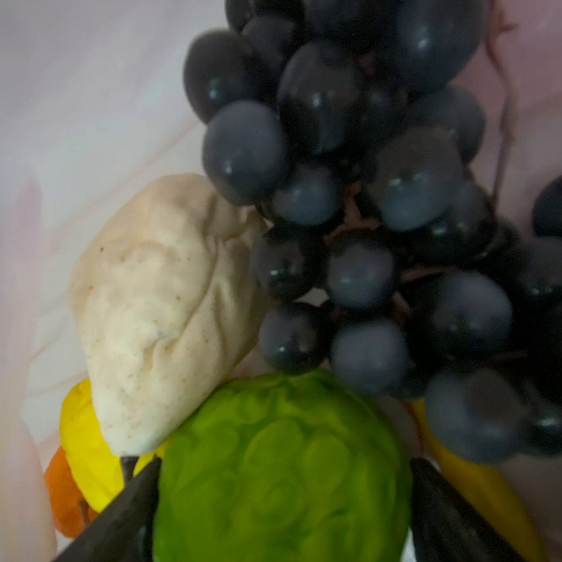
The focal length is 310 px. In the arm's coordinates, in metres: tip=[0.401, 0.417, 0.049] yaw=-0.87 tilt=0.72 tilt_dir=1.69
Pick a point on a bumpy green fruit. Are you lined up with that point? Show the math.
Bumpy green fruit: at (274, 427)
Where the gripper would land, going straight down: (289, 473)
Error right in the image ≈ 0.005 m (measured parallel to the ground, though from here the point appears left of the landing spot)
Error up in the image ≈ 0.021 m
Image right, in the arm's axes = (cos(yaw), sin(yaw)) = (cos(-0.87), sin(-0.87)) = (0.645, -0.764)
Image up, in the arm's axes = (-sin(yaw), cos(yaw)) = (0.764, 0.645)
Move = error right * image right + error up * image up = 0.005 * (0.645, -0.764) + 0.021 * (0.764, 0.645) = (0.019, 0.010) m
Target = tip + move = (0.401, 0.417) + (0.019, 0.010) = (0.420, 0.427) m
Length of the move = sqrt(0.019^2 + 0.010^2) = 0.021 m
Lined up (within 0.02 m)? 0.021 >= 0.02, so no
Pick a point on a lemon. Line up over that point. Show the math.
Lemon: at (84, 447)
Where the gripper would land, going straight down: (289, 473)
Error right in the image ≈ -0.081 m
Error up in the image ≈ -0.010 m (measured parallel to the ground, though from here the point appears above the landing spot)
Image right, in the arm's axes = (cos(yaw), sin(yaw)) = (cos(-0.87), sin(-0.87)) = (0.645, -0.764)
Image up, in the arm's axes = (-sin(yaw), cos(yaw)) = (0.764, 0.645)
Move = error right * image right + error up * image up = -0.081 * (0.645, -0.764) + (-0.010) * (0.764, 0.645) = (-0.060, 0.055) m
Target = tip + move = (0.401, 0.417) + (-0.060, 0.055) = (0.341, 0.472) m
Length of the move = sqrt((-0.060)^2 + 0.055^2) = 0.081 m
Already lined up (within 0.02 m)? 0.081 >= 0.02, so no
